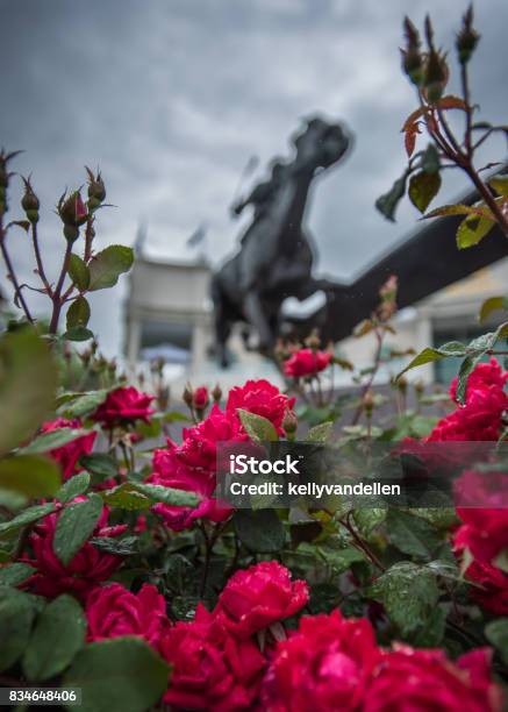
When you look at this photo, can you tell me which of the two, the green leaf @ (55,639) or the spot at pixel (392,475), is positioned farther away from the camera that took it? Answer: the spot at pixel (392,475)
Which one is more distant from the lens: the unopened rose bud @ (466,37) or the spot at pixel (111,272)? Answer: the spot at pixel (111,272)
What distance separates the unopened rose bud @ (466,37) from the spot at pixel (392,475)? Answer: approximately 12.6 inches
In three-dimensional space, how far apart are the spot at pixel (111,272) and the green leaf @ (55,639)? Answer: approximately 9.2 inches
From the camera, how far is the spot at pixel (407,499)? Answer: approximately 21.9 inches
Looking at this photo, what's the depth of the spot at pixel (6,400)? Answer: approximately 12.1 inches
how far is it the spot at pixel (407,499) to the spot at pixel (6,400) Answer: approximately 13.8 inches
